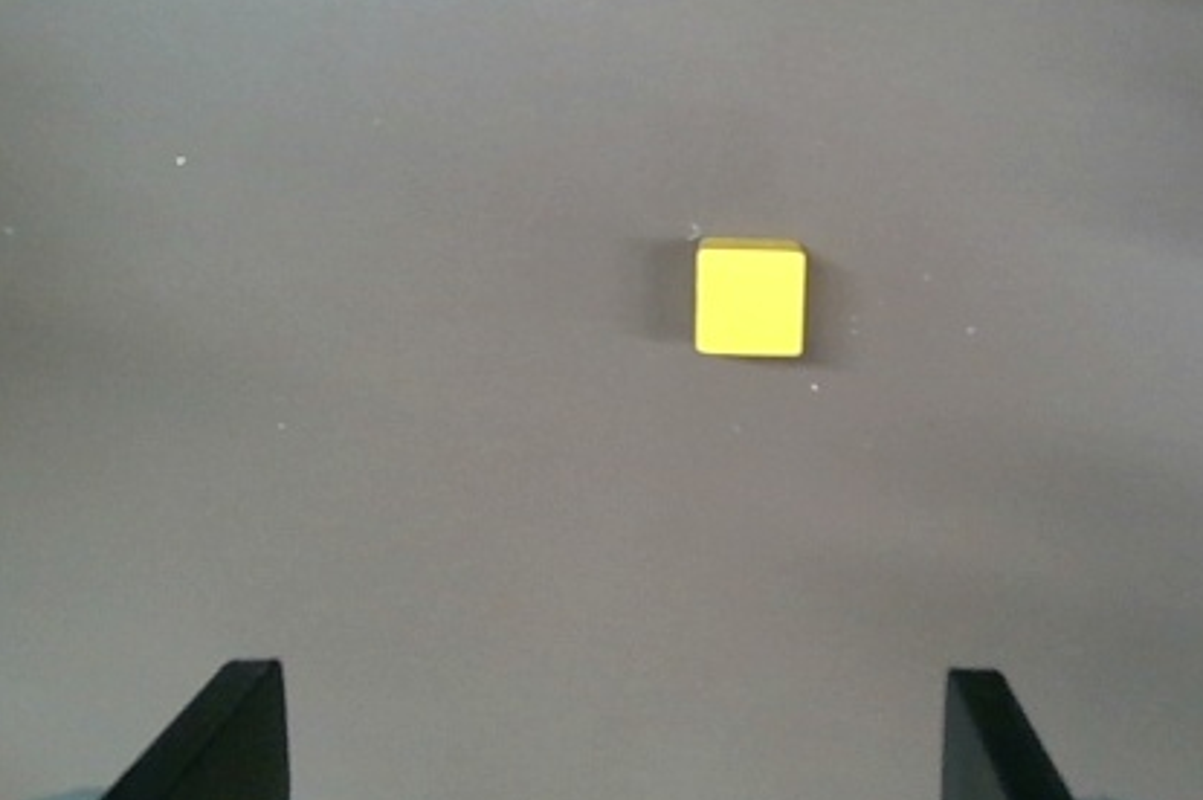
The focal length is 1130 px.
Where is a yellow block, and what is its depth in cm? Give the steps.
Position in the image: (746, 282)
Edges: (750, 242), (750, 355)
Size in the image = 355 - 242 = 113 px
True size: about 5.3 cm
Distance = focal length * true size / size in the image = 1130 * 5.3 / 113 = 53.0 cm
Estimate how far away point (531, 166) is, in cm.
56.7
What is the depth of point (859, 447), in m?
0.581
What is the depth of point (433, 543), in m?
0.601
